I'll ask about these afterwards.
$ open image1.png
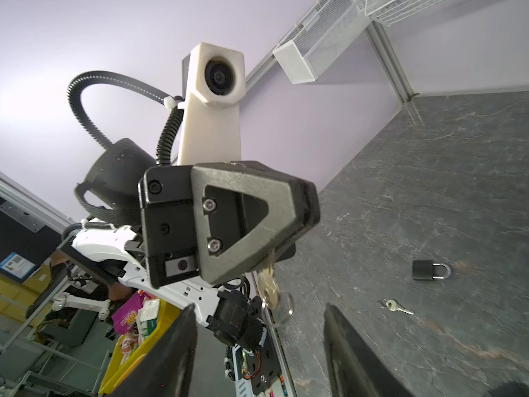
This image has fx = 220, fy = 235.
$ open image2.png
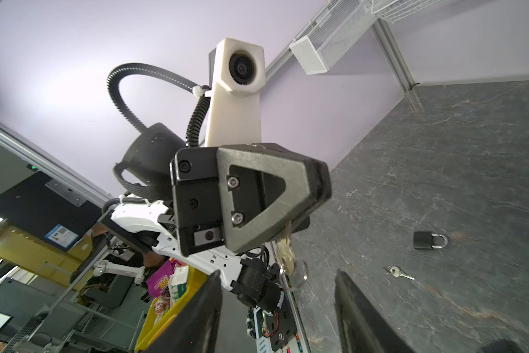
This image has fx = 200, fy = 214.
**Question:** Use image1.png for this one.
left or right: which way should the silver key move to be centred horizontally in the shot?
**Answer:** Left.

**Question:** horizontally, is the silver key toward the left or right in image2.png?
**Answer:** Right.

